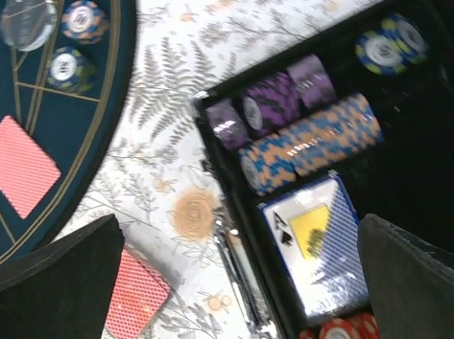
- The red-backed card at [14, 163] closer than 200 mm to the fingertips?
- no
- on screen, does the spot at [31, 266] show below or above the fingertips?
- below
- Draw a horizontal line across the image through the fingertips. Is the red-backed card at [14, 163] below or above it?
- above
